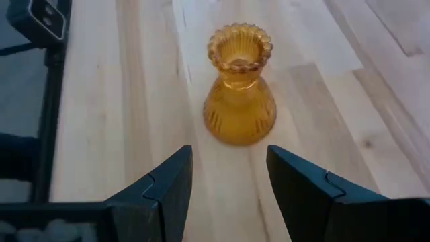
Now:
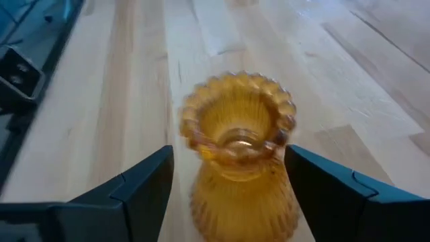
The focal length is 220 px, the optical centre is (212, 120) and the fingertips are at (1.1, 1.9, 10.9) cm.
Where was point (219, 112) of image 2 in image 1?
[229, 46]
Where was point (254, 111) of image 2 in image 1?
[249, 46]
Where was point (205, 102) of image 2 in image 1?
[221, 40]
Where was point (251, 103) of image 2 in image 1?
[248, 42]
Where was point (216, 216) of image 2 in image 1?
[221, 118]
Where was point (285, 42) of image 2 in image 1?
out of view
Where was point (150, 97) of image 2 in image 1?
[161, 37]
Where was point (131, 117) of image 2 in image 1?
[147, 54]
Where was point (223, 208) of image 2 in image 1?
[226, 112]
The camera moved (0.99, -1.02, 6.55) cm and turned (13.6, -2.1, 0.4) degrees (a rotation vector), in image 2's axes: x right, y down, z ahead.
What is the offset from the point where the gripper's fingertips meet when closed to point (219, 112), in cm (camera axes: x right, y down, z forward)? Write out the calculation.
Same point in image 1: (229, 46)
Lens distortion: small, but the parallax is too slight for a reliable depth
Depth by eye ≈ 9.4 cm
Right of the camera = (x - centre x) × depth / focal length = (219 - 212) × 9.4 / 220 = 0.3 cm
Down from the camera = (y - centre y) × depth / focal length = (112 - 120) × 9.4 / 220 = -0.3 cm
Offset = (right, down, depth) - fingertips = (0.3, -0.3, 9.4) - (1.1, 1.9, 10.9) = (-0.8, -2.2, -1.5) cm
Would closing now pinch that exact spot? no
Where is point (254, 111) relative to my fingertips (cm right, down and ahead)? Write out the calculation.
Same point in image 1: (249, 46)
Lens distortion: small, but the parallax is too slight for a reliable depth
Depth by eye ≈ 9.1 cm
Right of the camera = (x - centre x) × depth / focal length = (254 - 212) × 9.1 / 220 = 1.7 cm
Down from the camera = (y - centre y) × depth / focal length = (111 - 120) × 9.1 / 220 = -0.4 cm
Offset = (right, down, depth) - fingertips = (1.7, -0.4, 9.1) - (1.1, 1.9, 10.9) = (0.6, -2.3, -1.8) cm
Would closing now pinch that exact spot? no
